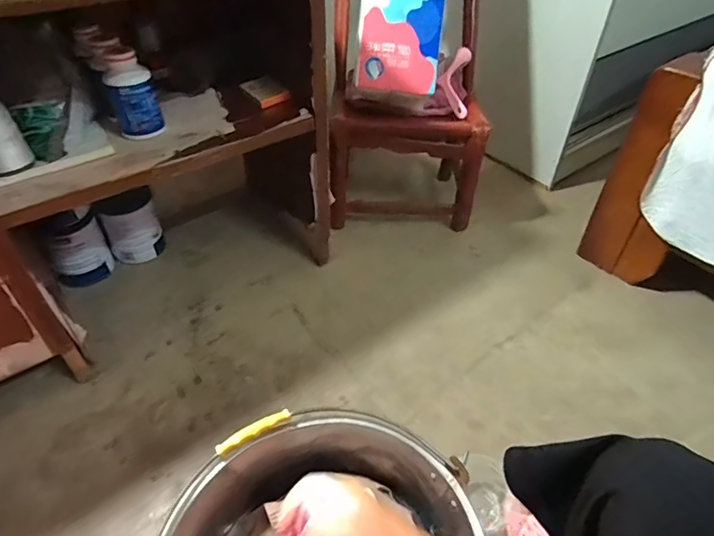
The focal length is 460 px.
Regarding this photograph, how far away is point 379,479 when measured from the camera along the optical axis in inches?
24.39

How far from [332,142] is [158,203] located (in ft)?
1.703

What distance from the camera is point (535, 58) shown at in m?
1.194

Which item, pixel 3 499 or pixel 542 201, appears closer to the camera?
pixel 3 499

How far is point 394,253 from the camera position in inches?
51.14

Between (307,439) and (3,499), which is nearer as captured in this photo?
(307,439)

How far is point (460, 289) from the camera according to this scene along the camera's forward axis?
1.213 metres

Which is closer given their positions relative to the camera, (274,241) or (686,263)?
(686,263)

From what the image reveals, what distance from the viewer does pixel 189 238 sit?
127.9cm

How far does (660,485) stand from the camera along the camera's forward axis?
0.354 metres

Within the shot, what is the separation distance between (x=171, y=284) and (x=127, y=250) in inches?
5.20

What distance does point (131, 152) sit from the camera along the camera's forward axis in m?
0.789

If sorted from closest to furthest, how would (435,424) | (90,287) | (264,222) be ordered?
(435,424), (90,287), (264,222)

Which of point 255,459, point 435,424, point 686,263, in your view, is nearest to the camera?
point 255,459

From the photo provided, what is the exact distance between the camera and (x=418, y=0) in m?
0.958

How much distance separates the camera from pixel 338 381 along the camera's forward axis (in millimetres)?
945

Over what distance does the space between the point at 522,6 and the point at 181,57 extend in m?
0.871

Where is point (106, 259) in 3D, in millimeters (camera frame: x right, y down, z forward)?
(-608, -20, 1125)

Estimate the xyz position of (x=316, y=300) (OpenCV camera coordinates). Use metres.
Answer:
(-0.093, 0.075, 1.067)

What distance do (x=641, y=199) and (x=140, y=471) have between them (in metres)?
1.129

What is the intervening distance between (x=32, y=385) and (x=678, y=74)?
1.334 meters

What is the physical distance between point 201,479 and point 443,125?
3.034ft

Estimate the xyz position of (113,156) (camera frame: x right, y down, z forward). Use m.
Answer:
(-0.408, -0.187, 0.776)
